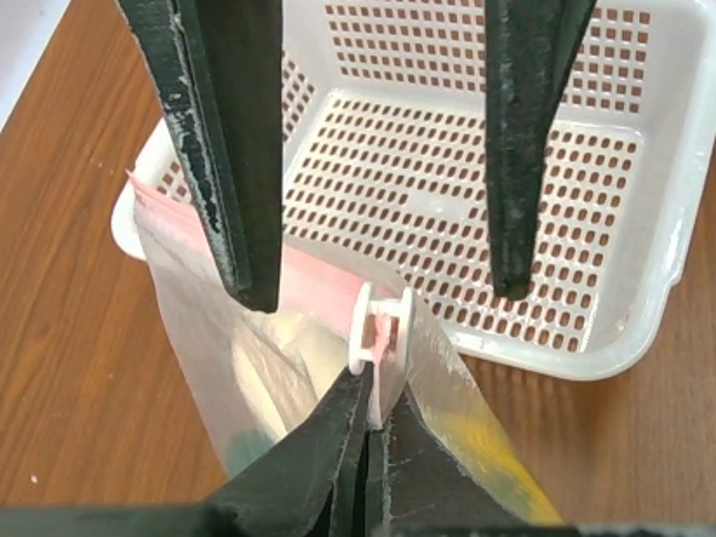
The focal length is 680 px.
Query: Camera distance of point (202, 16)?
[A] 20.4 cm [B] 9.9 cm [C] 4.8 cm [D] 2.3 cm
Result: [B] 9.9 cm
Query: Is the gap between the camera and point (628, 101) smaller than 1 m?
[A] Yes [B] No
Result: [A] Yes
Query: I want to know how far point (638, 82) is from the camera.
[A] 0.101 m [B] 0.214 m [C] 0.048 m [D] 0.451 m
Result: [D] 0.451 m
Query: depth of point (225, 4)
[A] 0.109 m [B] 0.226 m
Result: [A] 0.109 m
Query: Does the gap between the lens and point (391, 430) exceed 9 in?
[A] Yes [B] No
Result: [B] No
